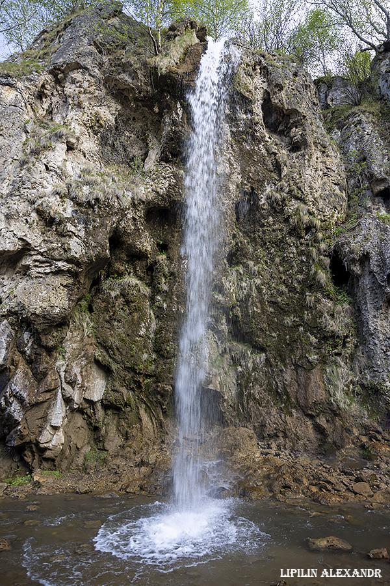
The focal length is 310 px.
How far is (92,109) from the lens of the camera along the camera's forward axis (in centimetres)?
1054

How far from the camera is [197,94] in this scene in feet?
36.5

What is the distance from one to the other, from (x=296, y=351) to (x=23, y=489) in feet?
25.7

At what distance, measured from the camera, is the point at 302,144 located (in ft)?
37.7

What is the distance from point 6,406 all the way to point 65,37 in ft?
41.4

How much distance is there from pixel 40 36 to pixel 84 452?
15440mm

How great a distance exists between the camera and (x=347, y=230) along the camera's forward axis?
1042cm

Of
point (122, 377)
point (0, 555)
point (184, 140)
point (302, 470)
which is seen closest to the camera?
point (0, 555)

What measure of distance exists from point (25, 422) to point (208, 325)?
5.62m

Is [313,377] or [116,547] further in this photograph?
[313,377]

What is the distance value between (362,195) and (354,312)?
4.65 meters

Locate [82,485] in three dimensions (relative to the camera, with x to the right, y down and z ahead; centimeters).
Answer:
(-266, 456, 738)

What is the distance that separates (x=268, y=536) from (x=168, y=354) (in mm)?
5401

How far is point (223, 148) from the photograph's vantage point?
11.1 m

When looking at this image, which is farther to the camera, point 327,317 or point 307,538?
point 327,317

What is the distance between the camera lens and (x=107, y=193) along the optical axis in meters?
9.05

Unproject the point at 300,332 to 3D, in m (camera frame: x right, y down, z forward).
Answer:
(3.27, 1.22, 9.62)

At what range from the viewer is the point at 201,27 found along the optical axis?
12.2 metres

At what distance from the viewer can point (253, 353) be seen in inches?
389

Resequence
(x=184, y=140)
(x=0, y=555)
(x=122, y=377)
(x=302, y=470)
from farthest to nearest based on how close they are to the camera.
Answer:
(x=184, y=140) > (x=122, y=377) > (x=302, y=470) > (x=0, y=555)

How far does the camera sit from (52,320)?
7.85m

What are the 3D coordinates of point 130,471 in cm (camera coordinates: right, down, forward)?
(-163, 451, 789)

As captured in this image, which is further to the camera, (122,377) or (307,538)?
(122,377)
